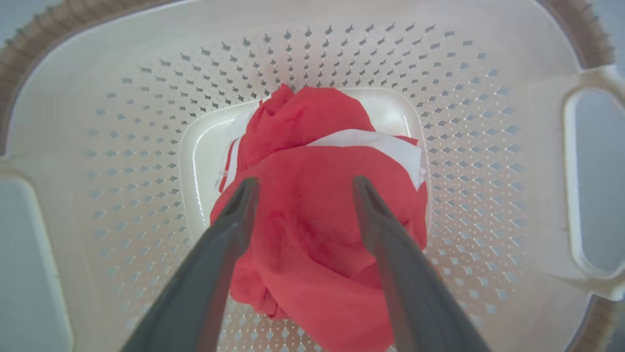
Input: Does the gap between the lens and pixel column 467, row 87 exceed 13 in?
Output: No.
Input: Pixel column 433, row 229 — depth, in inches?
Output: About 10.6 in.
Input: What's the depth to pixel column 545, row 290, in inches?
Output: About 6.1 in.
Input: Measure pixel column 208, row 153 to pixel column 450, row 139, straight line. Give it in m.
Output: About 0.244 m.
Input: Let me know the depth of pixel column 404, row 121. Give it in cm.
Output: About 26.6 cm.
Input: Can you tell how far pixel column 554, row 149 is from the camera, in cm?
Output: About 14.8 cm.
